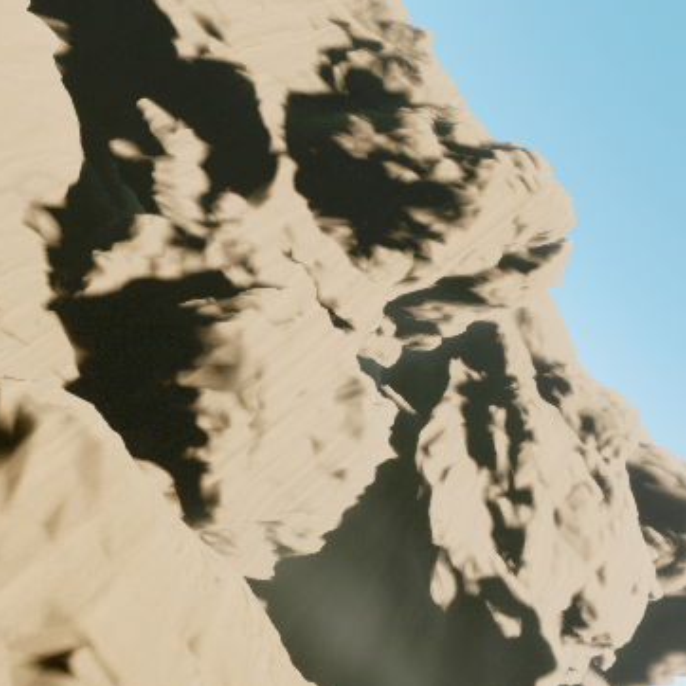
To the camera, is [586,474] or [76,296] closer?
[76,296]

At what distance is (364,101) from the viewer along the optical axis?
45.8 meters

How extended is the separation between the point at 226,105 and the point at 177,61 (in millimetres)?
4137

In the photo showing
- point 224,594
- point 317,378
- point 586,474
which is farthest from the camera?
point 586,474

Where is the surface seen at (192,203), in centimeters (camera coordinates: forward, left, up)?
(3487, 820, 788)

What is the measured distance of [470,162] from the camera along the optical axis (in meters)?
40.3

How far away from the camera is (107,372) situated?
34.3m

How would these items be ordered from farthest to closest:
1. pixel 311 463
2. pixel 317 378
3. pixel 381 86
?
1. pixel 381 86
2. pixel 311 463
3. pixel 317 378

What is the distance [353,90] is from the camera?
45526 mm

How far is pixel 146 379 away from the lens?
3419 cm

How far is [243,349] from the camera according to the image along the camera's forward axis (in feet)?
108

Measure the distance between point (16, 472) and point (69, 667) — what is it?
264 centimetres

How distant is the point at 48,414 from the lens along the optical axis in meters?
9.47

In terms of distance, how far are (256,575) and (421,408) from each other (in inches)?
885

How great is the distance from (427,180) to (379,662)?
3187cm

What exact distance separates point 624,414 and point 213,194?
4905cm

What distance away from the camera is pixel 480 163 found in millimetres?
40219

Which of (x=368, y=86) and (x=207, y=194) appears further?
(x=368, y=86)

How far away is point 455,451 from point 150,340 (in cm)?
2563

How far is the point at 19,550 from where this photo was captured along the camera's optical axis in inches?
337

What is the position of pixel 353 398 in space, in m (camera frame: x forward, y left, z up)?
(38.80, -0.88, -3.46)

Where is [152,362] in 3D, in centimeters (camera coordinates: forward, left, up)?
(3398, 994, -97)

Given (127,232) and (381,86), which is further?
(381,86)
